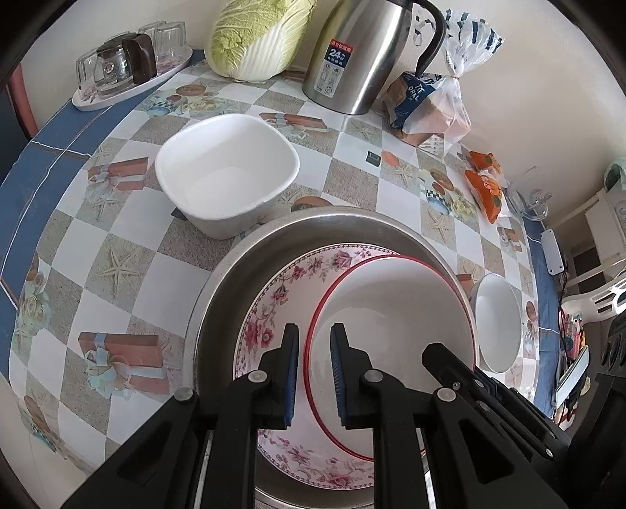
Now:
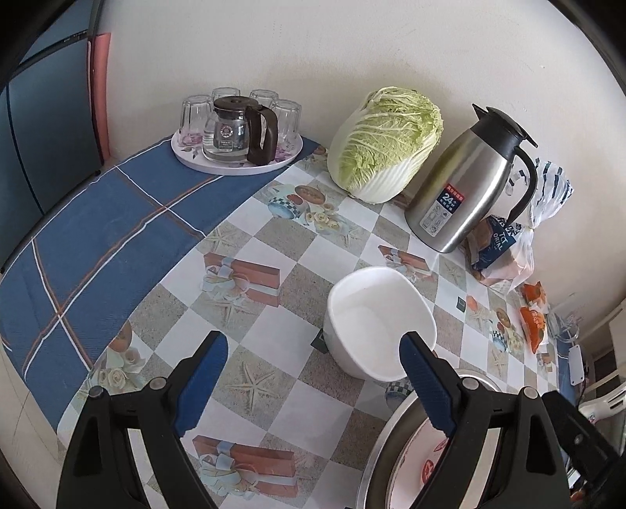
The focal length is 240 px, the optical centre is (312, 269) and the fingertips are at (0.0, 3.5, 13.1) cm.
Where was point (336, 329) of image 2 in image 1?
[165, 187]
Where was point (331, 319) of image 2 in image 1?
[160, 179]
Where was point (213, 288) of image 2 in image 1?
[92, 193]
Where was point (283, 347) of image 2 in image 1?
[144, 223]
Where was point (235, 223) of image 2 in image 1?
[115, 136]
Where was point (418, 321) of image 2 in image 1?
[282, 161]
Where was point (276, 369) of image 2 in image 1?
[137, 247]
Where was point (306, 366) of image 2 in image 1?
[165, 237]
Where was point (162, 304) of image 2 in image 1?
[56, 224]
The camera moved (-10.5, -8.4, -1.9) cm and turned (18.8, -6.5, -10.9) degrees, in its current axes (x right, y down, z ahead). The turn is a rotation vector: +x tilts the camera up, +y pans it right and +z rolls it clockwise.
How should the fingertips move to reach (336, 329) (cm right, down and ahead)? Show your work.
In image 1: (165, 187)
Lens distortion: too large to triangulate
Estimated depth ≈ 18.9 cm
Right of the camera = (x - centre x) * depth / focal length = (336 - 312) * 18.9 / 240 = 1.9 cm
Down from the camera = (y - centre y) * depth / focal length = (329 - 269) * 18.9 / 240 = 4.7 cm
Offset = (right, down, depth) - fingertips = (1.9, 4.7, 18.9) - (0.0, 3.5, 13.1) = (1.9, 1.2, 5.8) cm
Would closing now pinch that exact spot? no
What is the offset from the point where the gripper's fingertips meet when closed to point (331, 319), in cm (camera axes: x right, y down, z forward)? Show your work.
In image 1: (160, 179)
Lens distortion: too large to triangulate
Estimated depth ≈ 19.3 cm
Right of the camera = (x - centre x) * depth / focal length = (331 - 312) * 19.3 / 240 = 1.5 cm
Down from the camera = (y - centre y) * depth / focal length = (319 - 269) * 19.3 / 240 = 4.0 cm
Offset = (right, down, depth) - fingertips = (1.5, 4.0, 19.3) - (0.0, 3.5, 13.1) = (1.5, 0.5, 6.2) cm
Would closing now pinch that exact spot? no
